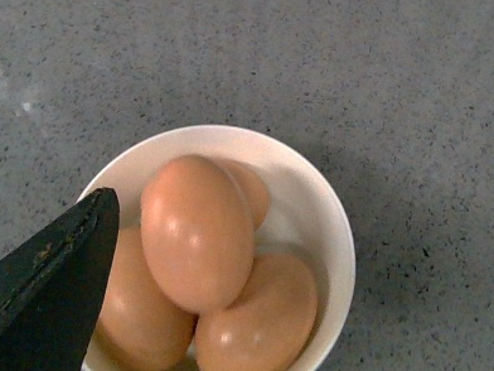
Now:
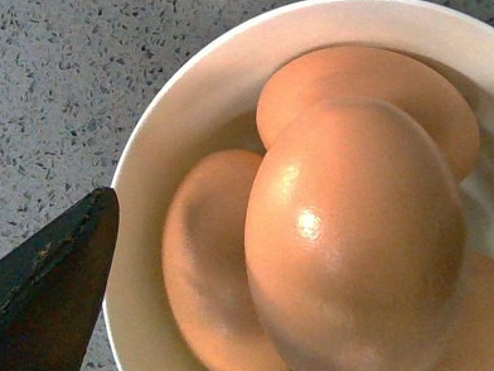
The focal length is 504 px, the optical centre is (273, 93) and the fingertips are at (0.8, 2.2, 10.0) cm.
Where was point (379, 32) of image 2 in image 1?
[206, 147]
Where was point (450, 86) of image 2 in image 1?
[249, 171]
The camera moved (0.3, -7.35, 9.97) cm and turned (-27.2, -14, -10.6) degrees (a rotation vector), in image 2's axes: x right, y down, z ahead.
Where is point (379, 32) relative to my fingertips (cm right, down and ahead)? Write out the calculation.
Match in image 1: (206, 147)
Lens distortion: small
Without the rotation = (206, 147) rotated by (27.2, 14, 10.6) degrees = (345, -103)
Disparity in y = -103 - 32 = -135 px
Pixels from centre = -103 - 93 = -196 px
Depth = (focal length * move down - pixels from centre * move ahead) / disparity = (504 * (-7.35) - (-196) * 9.97) / (-135) = (-3704.4 - (-1954.12)) / (-135) = -1750.28 / (-135) = 13.0 cm
Right of the camera = (x - centre x) * depth / focal length = (379 - 273) * 13.0 / 504 = 2.7 cm
Down from the camera = (y - centre y) * depth / focal length = (32 - 93) * 13.0 / 504 = -1.6 cm
From the fingertips = (right, down, depth) - fingertips = (2.7, -1.6, 13.0) - (0.8, 2.2, 10.0) = (1.9, -3.8, 3.0) cm
Would closing now pinch that exact spot? no
